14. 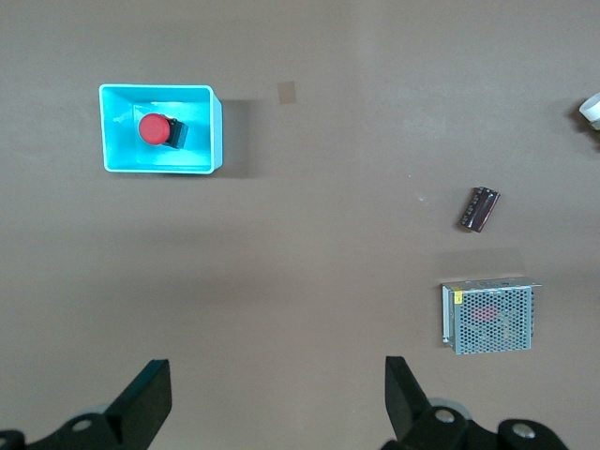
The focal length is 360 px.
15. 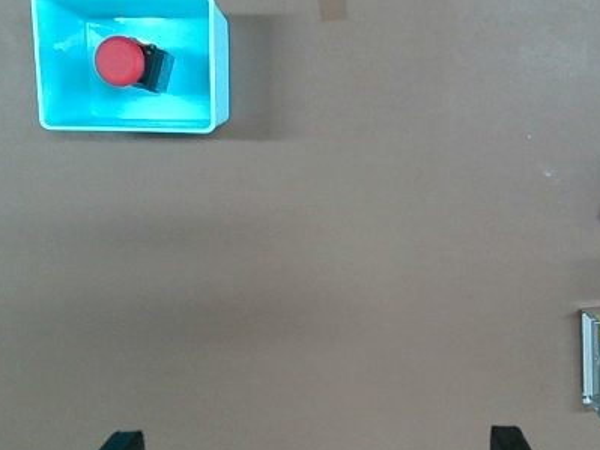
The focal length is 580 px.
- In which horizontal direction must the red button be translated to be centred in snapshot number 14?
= right
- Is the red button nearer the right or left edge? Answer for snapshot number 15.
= left
